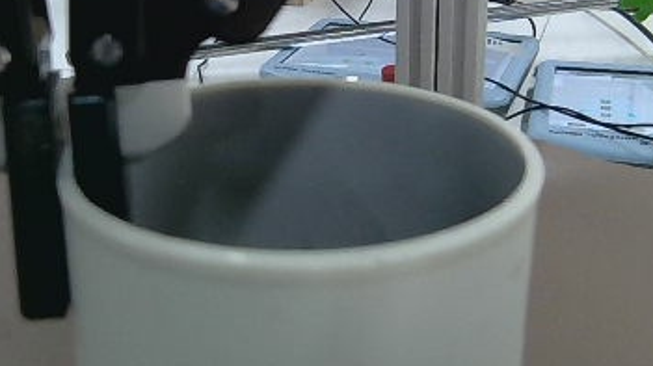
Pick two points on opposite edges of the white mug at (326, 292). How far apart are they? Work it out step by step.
Real span ≈ 7.1 cm
Edge pixels: (73, 292), (527, 292)
Span in the image = 527 − 73 = 454 px
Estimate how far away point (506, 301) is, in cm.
12.9
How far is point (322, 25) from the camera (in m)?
1.165
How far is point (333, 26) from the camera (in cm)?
115.3
